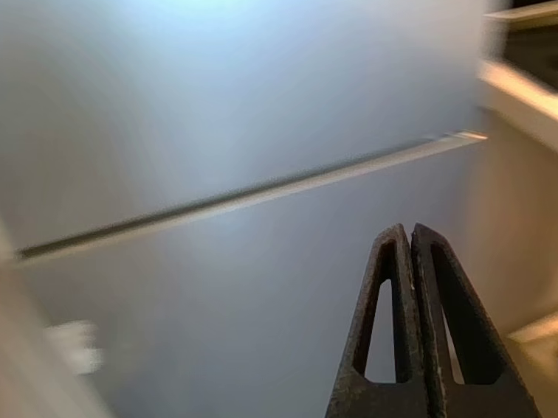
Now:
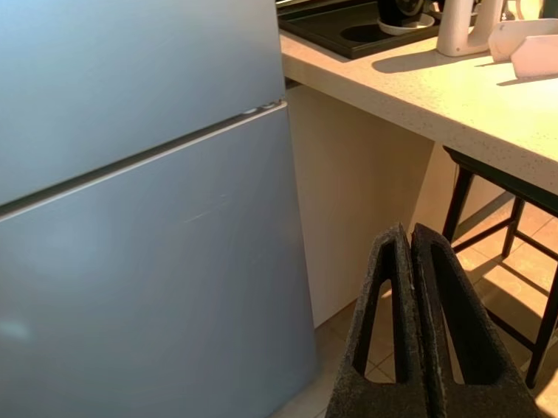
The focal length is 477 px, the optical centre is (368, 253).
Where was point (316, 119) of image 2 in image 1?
[497, 152]
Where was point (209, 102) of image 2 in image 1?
[399, 127]
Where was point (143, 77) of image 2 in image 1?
[341, 95]
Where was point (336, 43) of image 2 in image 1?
[546, 73]
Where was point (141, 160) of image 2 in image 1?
[318, 178]
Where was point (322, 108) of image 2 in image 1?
[507, 141]
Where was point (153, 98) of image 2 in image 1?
[346, 117]
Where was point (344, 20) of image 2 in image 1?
[554, 47]
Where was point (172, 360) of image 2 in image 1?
[299, 376]
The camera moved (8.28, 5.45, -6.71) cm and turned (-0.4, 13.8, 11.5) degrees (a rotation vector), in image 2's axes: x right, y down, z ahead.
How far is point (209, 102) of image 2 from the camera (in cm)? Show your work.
Same point in image 1: (399, 127)
Lens distortion: small
Corrected for the turn = (399, 127) rotated by (0.4, -13.8, -11.5) degrees = (257, 129)
Disparity in x = 257 - 209 = 48 px
Pixels from centre = 257 - 368 = -111 px
Depth = (focal length * move right - pixels from centre * move ahead) / disparity = (477 * 8.28 - (-111) * (-6.71)) / 48 = (3949.56 - 744.81) / 48 = 3204.75 / 48 = 66.8 cm
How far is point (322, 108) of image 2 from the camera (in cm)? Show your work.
Same point in image 1: (507, 141)
Lens distortion: small
Corrected for the turn = (507, 141) rotated by (0.4, -13.8, -11.5) degrees = (365, 128)
Disparity in x = 365 - 322 = 43 px
Pixels from centre = 365 - 368 = -3 px
Depth = (focal length * move right - pixels from centre * move ahead) / disparity = (477 * 8.28 - (-3) * (-6.71)) / 43 = (3949.56 - 20.13) / 43 = 3929.43 / 43 = 91.4 cm
